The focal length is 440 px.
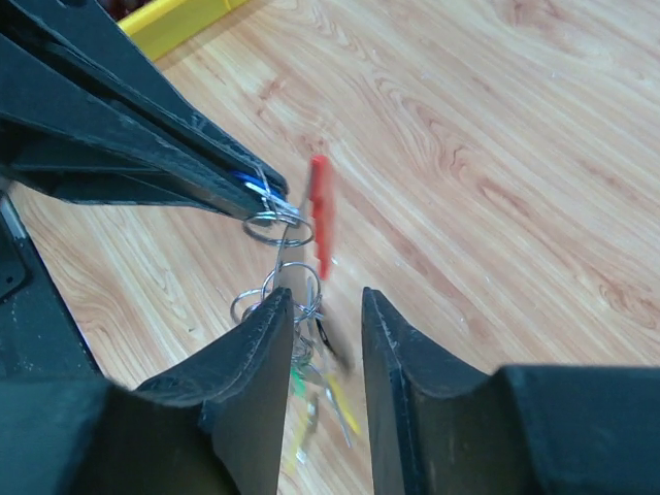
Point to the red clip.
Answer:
(320, 211)

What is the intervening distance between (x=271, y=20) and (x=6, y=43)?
46.9cm

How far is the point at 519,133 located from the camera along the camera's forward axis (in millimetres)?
414

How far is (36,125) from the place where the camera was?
0.335 feet

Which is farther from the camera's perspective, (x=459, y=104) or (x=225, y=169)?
(x=459, y=104)

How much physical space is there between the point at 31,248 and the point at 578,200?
0.509 meters

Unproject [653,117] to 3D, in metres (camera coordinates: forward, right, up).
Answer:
(0.405, 0.298, 0.120)

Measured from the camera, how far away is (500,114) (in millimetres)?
424

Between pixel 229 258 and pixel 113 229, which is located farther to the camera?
pixel 113 229

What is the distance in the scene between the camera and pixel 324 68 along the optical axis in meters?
0.473

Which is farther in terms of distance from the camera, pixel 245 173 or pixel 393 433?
pixel 245 173

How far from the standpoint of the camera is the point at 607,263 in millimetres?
357

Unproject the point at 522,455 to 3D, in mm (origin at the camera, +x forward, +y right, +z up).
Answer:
(31, 14, -15)

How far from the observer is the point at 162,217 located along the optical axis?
42.3cm

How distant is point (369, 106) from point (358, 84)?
0.033 meters

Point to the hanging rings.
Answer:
(278, 229)

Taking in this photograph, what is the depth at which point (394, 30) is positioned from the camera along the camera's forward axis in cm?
48.3

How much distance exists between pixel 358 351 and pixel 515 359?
0.120m

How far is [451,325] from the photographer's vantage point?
13.87 inches
